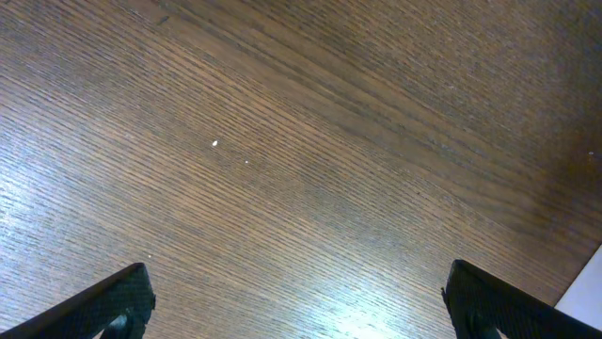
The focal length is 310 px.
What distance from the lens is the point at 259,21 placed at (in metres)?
0.144

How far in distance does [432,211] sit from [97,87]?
183 mm

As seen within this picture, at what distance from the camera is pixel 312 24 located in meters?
0.146

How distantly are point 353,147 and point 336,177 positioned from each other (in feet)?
0.060

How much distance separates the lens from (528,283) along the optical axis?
0.190 meters

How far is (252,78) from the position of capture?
0.487ft

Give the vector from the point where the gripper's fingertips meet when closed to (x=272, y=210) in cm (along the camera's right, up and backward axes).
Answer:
(-1.5, 1.2, -6.7)

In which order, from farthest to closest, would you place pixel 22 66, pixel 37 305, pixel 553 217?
pixel 553 217
pixel 37 305
pixel 22 66

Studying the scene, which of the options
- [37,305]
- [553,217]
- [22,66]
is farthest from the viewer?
[553,217]

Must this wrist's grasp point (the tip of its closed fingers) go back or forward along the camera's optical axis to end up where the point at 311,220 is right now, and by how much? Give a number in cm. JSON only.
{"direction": "forward", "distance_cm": 7.1}

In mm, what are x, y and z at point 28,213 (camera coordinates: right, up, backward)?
(-135, -21, -149)

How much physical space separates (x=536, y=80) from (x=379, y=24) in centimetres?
9.3

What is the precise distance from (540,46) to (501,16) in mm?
28

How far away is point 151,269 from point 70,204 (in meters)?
0.052

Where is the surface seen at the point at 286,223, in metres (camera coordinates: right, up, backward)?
(-0.009, -0.029, -0.165)

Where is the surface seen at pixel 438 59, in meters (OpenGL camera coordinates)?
(0.070, 0.057, -0.156)

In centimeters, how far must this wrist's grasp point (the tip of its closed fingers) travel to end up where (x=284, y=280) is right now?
8.2

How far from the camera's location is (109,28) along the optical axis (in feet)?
0.450

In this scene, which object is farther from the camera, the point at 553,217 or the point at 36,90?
the point at 553,217

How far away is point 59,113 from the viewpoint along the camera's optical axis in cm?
14.2

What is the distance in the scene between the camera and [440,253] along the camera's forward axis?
17.9 centimetres

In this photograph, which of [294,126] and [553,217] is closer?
[294,126]

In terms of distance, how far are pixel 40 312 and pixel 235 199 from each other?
0.390 feet

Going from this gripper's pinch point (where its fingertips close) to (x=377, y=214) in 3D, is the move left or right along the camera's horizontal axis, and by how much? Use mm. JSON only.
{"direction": "right", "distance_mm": 43}

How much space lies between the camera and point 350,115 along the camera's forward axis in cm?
15.7

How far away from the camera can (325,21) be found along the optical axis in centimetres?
14.7
